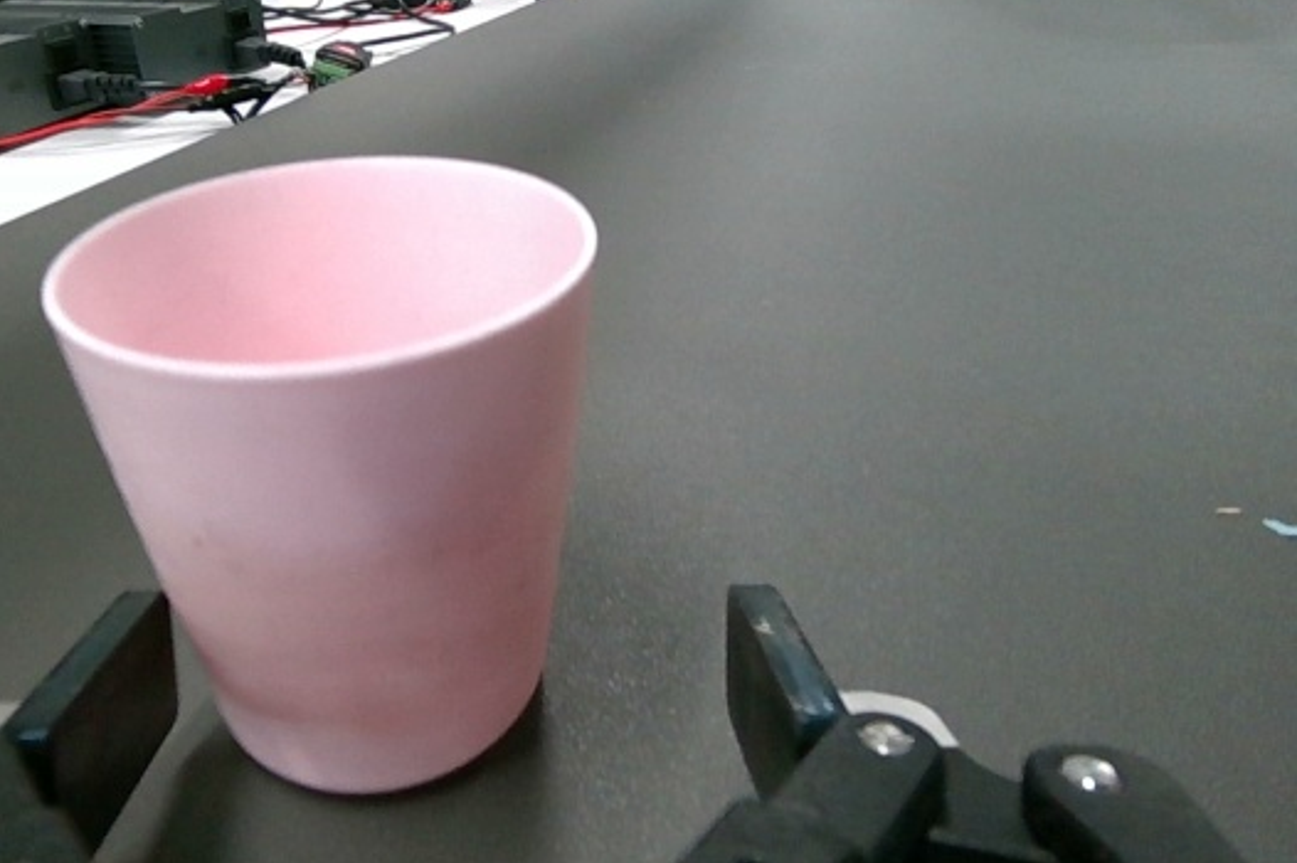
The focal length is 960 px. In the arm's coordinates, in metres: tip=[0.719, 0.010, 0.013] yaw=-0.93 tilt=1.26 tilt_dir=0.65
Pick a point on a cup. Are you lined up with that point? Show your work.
Cup: pixel (321, 457)
Going straight down, the gripper lands at: (459, 684)
Error right in the picture ≈ -0.008 m
Error up in the picture ≈ -0.035 m (measured in the arm's xy plane; from this camera angle, the point appears above the landing spot)
Picture right, in the arm's axes = (cos(yaw), sin(yaw)) = (cos(-0.93), sin(-0.93)) = (0.598, -0.802)
Picture up, in the arm's axes = (-sin(yaw), cos(yaw)) = (0.802, 0.598)
Move = error right × picture right + error up × picture up = -0.008 × (0.598, -0.802) + (-0.035) × (0.802, 0.598) = (-0.033, -0.015) m
Goal = tip + move = (0.719, 0.010) + (-0.033, -0.015) = (0.686, -0.005) m
Distance to move = √((-0.033)² + (-0.015)²) = 0.036 m
Lined up (within 0.02 m)? 0.036 ≥ 0.02, so no
